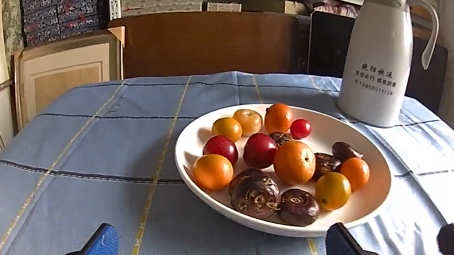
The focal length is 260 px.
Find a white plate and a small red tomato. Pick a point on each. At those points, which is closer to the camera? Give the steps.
White plate: at (364, 203), depth ≈ 23.5 cm
Small red tomato: at (221, 145), depth ≈ 27.1 cm
Comparison: 23.5 < 27.1
Closer to the camera: white plate
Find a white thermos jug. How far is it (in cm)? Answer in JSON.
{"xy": [378, 65], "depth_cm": 37.4}
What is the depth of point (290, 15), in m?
1.043
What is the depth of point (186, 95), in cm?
50.6
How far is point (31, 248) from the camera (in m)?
0.188
